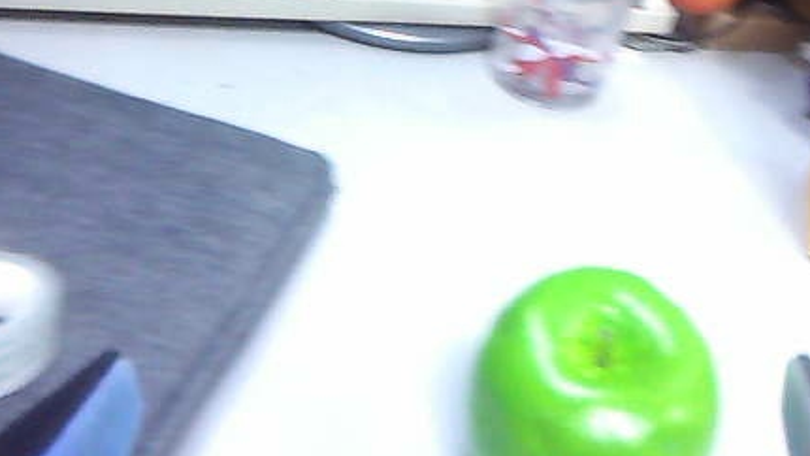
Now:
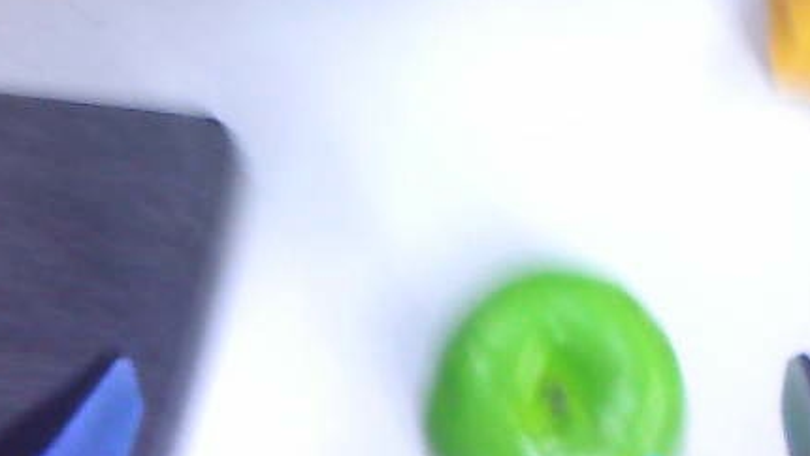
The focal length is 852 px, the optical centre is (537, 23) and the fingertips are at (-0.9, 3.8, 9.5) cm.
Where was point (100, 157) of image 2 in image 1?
[223, 147]
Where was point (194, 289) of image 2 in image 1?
[277, 253]
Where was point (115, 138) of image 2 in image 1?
[239, 139]
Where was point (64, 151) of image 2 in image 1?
[195, 138]
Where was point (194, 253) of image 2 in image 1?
[283, 228]
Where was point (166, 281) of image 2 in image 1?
[254, 240]
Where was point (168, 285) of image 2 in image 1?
[255, 243]
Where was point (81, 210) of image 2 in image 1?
[199, 179]
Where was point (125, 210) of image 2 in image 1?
[235, 186]
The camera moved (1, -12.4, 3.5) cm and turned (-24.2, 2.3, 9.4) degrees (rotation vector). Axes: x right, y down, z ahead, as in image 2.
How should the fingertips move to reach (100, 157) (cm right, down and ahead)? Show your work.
Match in image 1: (223, 147)
Lens distortion: small
Without the rotation = (223, 147) rotated by (24.2, -2.3, -9.4) degrees = (173, -164)
Disparity in y = -164 - 157 = -321 px
Pixels from centre = -164 - 23 = -187 px
Depth = (focal length * move down - pixels from centre * move ahead) / disparity = (852 * (-12.4) - (-187) * 3.5) / (-321) = (-10564.8 - (-654.5)) / (-321) = -9910.3 / (-321) = 30.9 cm
Right of the camera = (x - centre x) * depth / focal length = (100 - 537) * 30.9 / 852 = -15.8 cm
Down from the camera = (y - centre y) * depth / focal length = (157 - 23) * 30.9 / 852 = 4.9 cm
From the fingertips = (right, down, depth) - fingertips = (-15.8, 4.9, 30.9) - (-0.9, 3.8, 9.5) = (-14.9, 1.1, 21.4) cm
Between the fingers? no
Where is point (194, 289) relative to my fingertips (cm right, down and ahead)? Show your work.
Match in image 1: (277, 253)
Lens distortion: small
Without the rotation = (277, 253) rotated by (24.2, -2.3, -9.4) degrees = (259, -70)
Disparity in y = -70 - 289 = -359 px
Pixels from centre = -70 - 23 = -93 px
Depth = (focal length * move down - pixels from centre * move ahead) / disparity = (852 * (-12.4) - (-93) * 3.5) / (-359) = (-10564.8 - (-325.5)) / (-359) = -10239.3 / (-359) = 28.5 cm
Right of the camera = (x - centre x) * depth / focal length = (194 - 537) * 28.5 / 852 = -11.5 cm
Down from the camera = (y - centre y) * depth / focal length = (289 - 23) * 28.5 / 852 = 8.9 cm
From the fingertips = (right, down, depth) - fingertips = (-11.5, 8.9, 28.5) - (-0.9, 3.8, 9.5) = (-10.6, 5.1, 19.0) cm
Between the fingers? no
